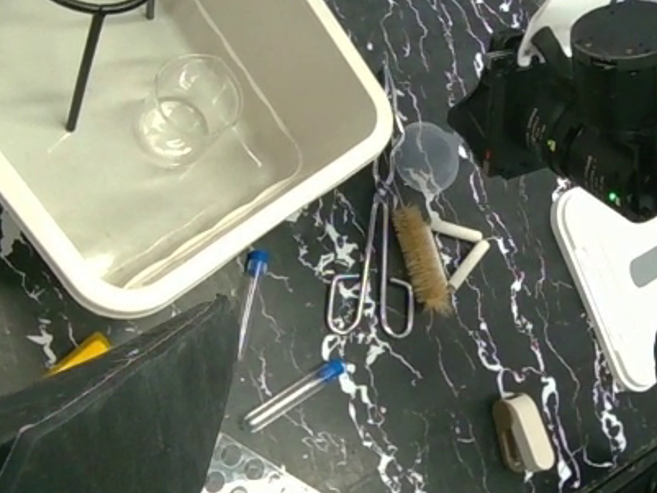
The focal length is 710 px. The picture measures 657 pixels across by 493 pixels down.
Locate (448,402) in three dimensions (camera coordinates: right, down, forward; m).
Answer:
(0.102, 0.131, 0.592)

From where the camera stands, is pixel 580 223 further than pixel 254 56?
Yes

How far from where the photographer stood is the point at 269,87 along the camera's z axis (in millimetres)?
517

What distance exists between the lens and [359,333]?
571 mm

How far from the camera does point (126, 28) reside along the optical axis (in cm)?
53.7

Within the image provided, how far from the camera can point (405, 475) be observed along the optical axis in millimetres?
565

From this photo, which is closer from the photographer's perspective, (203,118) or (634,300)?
(203,118)

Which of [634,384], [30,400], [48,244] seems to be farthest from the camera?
[634,384]

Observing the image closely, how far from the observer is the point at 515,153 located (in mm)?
464

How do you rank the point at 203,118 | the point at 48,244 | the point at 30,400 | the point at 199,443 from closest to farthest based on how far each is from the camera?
the point at 30,400
the point at 199,443
the point at 48,244
the point at 203,118

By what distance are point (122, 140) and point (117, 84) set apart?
4.1 centimetres

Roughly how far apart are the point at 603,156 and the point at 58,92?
0.363 meters

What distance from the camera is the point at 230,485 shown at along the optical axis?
1.578 ft

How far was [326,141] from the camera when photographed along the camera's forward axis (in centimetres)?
49.3

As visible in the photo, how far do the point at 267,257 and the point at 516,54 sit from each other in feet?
0.783

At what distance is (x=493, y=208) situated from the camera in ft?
2.138

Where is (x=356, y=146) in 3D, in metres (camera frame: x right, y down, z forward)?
(0.018, -0.061, 0.431)

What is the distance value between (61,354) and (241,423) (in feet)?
0.413

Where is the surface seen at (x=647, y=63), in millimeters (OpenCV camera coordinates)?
(156, -90, 323)

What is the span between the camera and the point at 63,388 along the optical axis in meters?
0.101

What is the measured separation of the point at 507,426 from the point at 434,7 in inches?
15.56

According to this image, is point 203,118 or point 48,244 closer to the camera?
point 48,244

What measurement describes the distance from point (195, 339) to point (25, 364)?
15.00 inches
